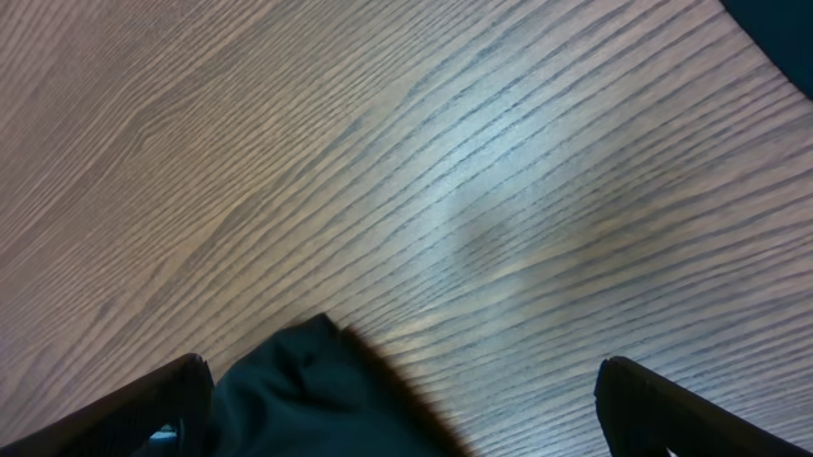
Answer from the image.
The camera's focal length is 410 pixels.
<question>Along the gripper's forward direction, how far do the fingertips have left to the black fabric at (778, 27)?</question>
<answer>Roughly 13.0 cm ahead of the tips.</answer>
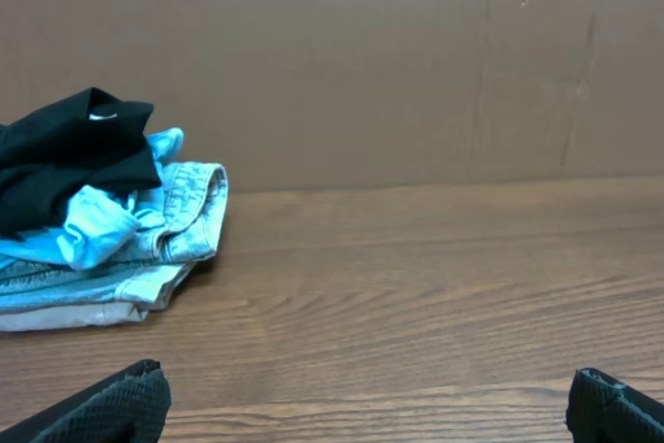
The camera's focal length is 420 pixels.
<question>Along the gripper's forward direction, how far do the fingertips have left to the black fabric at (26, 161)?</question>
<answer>Roughly 27.3 cm ahead of the tips.</answer>
